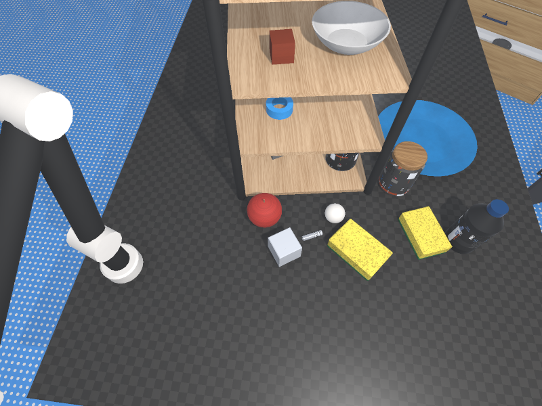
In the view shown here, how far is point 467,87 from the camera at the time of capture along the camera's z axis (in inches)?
37.06

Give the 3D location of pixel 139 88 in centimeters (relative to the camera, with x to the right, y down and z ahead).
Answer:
(-85.4, -74.0, 215.9)

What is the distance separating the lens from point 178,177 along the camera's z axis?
792mm

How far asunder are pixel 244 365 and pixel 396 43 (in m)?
0.616

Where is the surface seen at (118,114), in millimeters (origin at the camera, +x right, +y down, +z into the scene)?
(-938, -543, 2046)

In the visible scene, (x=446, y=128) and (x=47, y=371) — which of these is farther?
(x=446, y=128)

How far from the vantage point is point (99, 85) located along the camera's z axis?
217.7cm

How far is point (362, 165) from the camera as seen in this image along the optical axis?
79.5 cm

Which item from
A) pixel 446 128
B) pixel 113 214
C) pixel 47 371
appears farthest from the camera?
pixel 446 128

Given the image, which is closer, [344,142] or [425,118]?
[344,142]

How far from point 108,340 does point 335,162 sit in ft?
1.917

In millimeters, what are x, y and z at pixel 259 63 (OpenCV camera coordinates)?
(-18, -226, 541)

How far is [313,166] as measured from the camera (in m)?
0.794

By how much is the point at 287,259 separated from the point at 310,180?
0.208 metres

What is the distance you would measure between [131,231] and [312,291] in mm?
405

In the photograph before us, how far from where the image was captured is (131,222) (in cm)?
73.2

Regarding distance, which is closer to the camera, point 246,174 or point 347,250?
point 347,250

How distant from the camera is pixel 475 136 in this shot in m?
0.824

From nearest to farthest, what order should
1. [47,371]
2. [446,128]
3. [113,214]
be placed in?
[47,371], [113,214], [446,128]

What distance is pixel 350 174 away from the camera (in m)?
0.782

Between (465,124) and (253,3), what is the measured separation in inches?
23.52

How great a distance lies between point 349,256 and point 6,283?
548 millimetres

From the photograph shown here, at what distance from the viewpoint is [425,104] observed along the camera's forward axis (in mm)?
883
